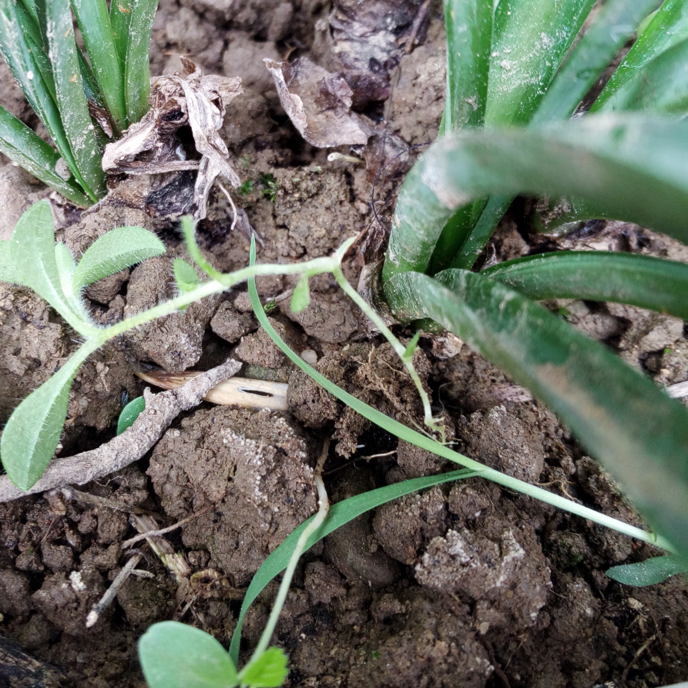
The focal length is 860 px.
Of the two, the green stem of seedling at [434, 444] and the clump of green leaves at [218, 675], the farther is the green stem of seedling.
